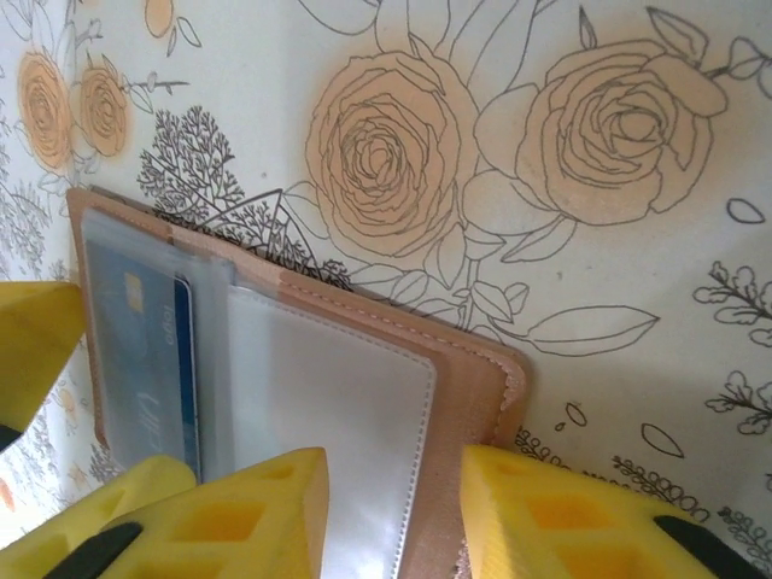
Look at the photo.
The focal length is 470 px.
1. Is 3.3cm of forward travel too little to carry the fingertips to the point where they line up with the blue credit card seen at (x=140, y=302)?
Yes
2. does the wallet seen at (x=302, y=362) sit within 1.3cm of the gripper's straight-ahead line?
No
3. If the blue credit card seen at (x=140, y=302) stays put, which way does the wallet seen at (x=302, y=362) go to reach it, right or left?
Left
